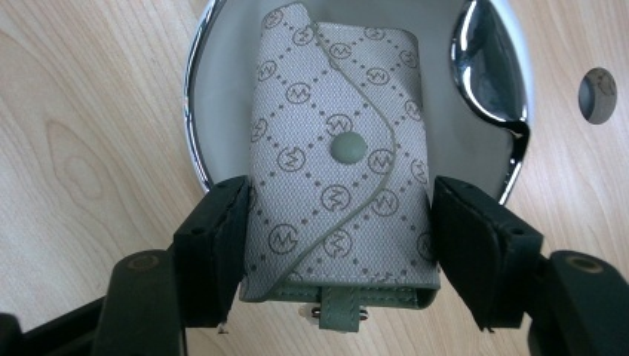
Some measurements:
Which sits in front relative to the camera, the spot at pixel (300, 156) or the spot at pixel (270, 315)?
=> The spot at pixel (300, 156).
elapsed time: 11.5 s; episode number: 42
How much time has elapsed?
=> 11.5 seconds have elapsed.
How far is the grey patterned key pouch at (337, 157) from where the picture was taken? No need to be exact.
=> Approximately 0.09 m.
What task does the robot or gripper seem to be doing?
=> It seems to be picking up the patterned pouch from the dish or placing it there.
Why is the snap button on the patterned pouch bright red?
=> The snap button isn't red; it's a muted green.
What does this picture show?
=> A black gripper is around a grey patterned pouch with a green snap button, above a shiny-rimmed round dish and a metal spoon on a light wooden surface.
